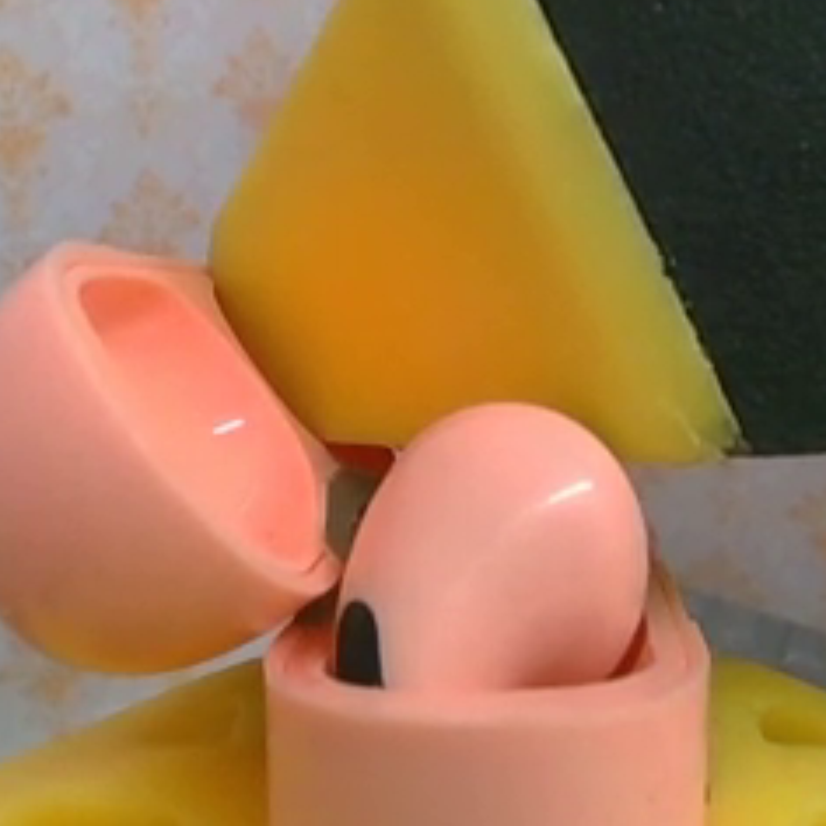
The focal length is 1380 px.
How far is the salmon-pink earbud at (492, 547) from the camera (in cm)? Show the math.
Real span ≈ 1.4 cm
Endpoints: (355, 539), (648, 558)
Span in the image = √((648 - 355)² + (558 - 539)²) = 294 px
Depth = focal length · real span / span in the image = 1380 · 1.4 / 294 = 6.6 cm
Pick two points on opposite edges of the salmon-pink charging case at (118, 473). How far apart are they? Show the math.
Real span ≈ 2.0 cm
Endpoints: (1, 302), (236, 645)
Span in the image = √((236 - 1)² + (645 - 302)²) = 416 px
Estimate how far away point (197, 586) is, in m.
0.062
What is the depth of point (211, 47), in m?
0.664
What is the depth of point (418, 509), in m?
0.065
